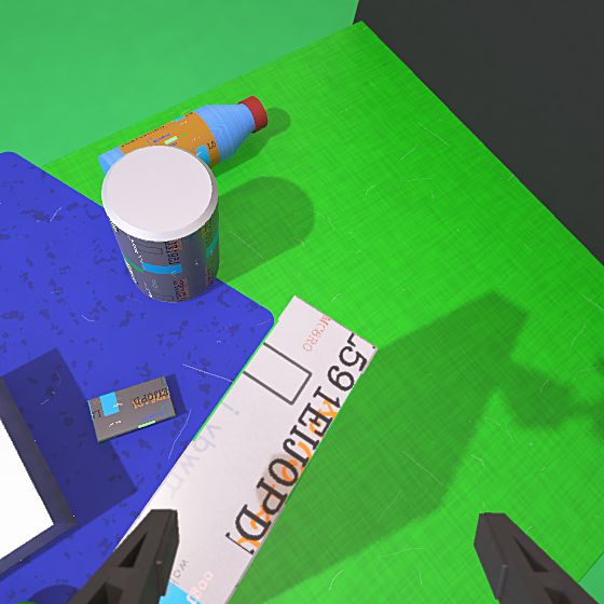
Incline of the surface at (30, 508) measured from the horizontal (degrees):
0
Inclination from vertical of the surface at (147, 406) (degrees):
90
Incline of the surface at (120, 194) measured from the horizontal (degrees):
0
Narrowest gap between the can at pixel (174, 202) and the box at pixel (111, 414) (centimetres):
6.1
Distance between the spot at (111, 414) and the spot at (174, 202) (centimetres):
16.1
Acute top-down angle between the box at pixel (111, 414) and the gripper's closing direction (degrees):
22
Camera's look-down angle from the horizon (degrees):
66
